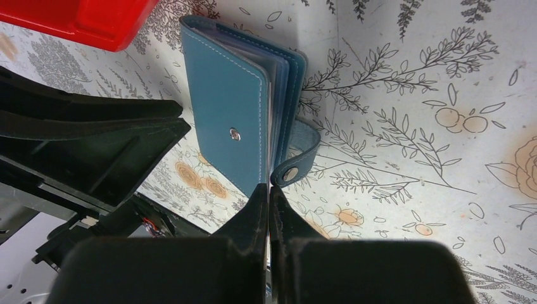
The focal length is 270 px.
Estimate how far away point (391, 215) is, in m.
0.17
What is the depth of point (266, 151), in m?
0.14
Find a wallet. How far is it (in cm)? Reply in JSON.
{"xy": [245, 71], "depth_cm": 12.0}
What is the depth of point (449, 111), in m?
0.12
